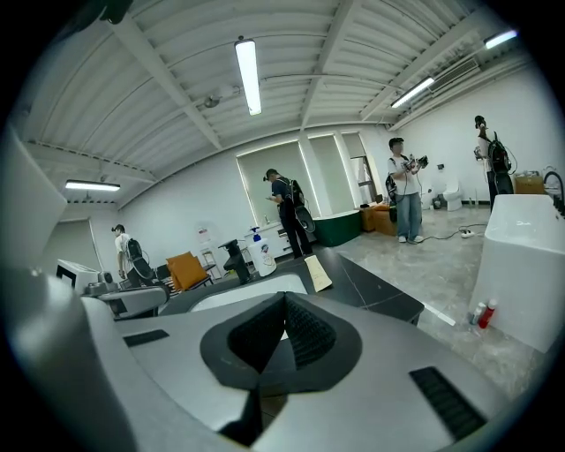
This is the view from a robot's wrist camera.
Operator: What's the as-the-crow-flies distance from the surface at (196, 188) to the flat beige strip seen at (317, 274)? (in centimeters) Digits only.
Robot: 341
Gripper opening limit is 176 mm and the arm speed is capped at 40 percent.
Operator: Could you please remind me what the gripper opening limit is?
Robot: 176 mm
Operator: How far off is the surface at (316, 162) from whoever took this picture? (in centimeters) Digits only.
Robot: 308
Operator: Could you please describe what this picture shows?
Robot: A fisheye view from a gripper shows a bright white room with several people standing around, some wearing backpacks, among bathroom fixtures and other items.
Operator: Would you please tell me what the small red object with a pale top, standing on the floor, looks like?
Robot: It looks like a small red bottle or can.
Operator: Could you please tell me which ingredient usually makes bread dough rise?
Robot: Yeast
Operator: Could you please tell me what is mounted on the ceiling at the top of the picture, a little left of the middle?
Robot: It is a lit, long tube-style ceiling light.
